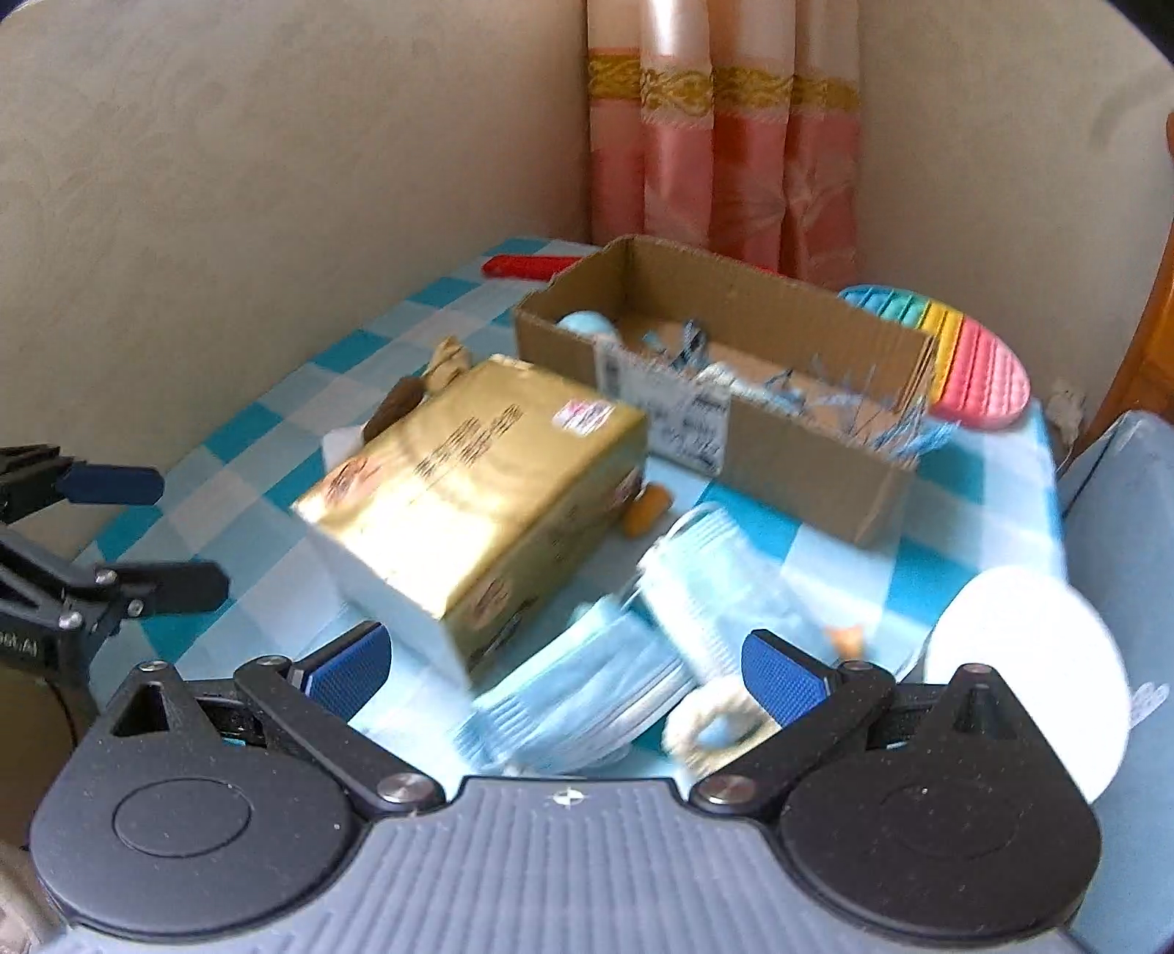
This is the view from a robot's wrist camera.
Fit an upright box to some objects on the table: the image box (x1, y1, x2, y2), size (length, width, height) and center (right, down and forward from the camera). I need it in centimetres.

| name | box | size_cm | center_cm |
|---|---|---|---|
| cardboard box | [294, 356, 647, 688] | [13.1, 9.2, 6.3] | [-4.6, 1.7, 24.1] |

